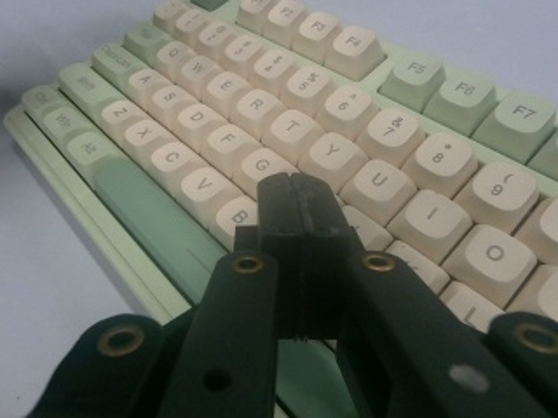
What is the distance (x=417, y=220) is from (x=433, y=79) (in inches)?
2.21

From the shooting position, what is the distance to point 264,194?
9.7cm

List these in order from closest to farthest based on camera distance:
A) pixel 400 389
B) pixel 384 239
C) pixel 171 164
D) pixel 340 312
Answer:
pixel 400 389 < pixel 340 312 < pixel 384 239 < pixel 171 164

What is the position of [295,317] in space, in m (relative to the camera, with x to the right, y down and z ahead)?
(0.003, 0.023, 0.081)

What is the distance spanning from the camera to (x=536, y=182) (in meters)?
0.109

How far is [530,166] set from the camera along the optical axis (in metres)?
0.121

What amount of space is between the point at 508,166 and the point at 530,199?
1.1 cm

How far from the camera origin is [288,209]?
9.0cm

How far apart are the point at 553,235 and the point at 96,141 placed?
153mm

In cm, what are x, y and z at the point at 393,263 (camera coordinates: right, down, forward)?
(2.2, 1.1, 7.4)

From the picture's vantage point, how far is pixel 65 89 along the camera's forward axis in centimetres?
16.9

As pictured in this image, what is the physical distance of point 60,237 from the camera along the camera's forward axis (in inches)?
6.08

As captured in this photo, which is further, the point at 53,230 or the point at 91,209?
the point at 53,230

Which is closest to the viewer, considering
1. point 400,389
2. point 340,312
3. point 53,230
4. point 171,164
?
point 400,389

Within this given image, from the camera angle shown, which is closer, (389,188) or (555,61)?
(389,188)

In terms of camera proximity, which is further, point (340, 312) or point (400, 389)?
point (340, 312)

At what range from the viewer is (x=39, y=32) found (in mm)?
251

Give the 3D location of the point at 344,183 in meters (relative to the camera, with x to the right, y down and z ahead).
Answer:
(0.021, -0.008, 0.124)

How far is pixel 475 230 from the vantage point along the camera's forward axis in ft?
0.352

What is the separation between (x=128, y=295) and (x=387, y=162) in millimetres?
103

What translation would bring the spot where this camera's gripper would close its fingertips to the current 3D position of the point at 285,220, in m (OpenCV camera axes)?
(-0.003, -0.004, -0.028)

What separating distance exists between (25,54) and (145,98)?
0.145 metres

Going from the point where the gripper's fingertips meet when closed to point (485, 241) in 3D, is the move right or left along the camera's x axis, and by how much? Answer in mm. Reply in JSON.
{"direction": "right", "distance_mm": 52}

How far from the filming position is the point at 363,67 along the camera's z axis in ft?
0.492

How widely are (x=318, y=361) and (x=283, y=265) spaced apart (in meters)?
0.025

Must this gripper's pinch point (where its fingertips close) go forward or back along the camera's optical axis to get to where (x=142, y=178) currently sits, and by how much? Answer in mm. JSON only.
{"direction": "forward", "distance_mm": 22}

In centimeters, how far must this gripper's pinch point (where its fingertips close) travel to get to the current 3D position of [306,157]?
3.0
